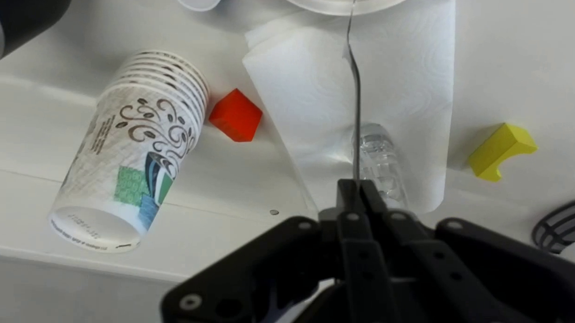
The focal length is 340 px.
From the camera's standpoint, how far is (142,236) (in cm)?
24.6

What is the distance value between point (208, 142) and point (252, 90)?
0.095 m

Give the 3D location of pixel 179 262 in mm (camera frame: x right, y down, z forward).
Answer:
(-146, 137, 466)

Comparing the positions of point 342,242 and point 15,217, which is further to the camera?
point 15,217

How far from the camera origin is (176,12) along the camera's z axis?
0.971 feet

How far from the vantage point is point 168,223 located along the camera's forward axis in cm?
49.4

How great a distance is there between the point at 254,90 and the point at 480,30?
0.694ft

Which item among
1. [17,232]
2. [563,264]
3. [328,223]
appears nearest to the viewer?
[563,264]

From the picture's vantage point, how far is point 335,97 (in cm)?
34.0

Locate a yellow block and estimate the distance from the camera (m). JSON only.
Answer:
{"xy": [502, 151], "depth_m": 0.364}

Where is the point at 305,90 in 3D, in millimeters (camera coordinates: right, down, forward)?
(17, -69, 329)

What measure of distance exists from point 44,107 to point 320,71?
306 millimetres

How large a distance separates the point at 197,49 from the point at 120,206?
16.6 cm

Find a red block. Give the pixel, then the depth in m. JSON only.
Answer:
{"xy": [236, 116], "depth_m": 0.344}

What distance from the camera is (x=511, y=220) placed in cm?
49.8

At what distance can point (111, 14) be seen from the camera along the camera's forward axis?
0.301m

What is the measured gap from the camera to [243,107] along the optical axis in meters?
0.352

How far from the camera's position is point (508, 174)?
16.75 inches

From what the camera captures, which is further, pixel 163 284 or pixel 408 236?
pixel 163 284
